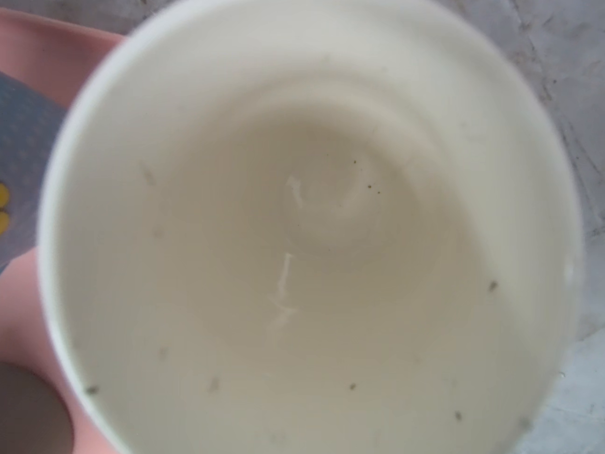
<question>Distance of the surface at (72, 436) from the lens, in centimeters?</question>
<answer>18.7 cm</answer>
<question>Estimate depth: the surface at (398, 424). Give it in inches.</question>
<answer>2.9 in</answer>
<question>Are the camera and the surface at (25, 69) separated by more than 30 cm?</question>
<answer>no</answer>
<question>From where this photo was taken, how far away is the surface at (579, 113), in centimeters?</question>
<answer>12.9 cm</answer>
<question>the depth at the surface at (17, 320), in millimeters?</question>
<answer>179 mm</answer>
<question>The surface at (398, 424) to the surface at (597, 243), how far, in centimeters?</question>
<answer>14.0 cm</answer>
